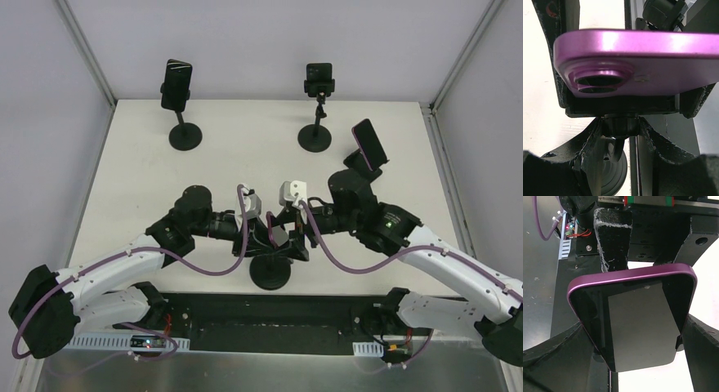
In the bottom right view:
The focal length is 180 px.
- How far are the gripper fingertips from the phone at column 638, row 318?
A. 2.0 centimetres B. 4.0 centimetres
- B
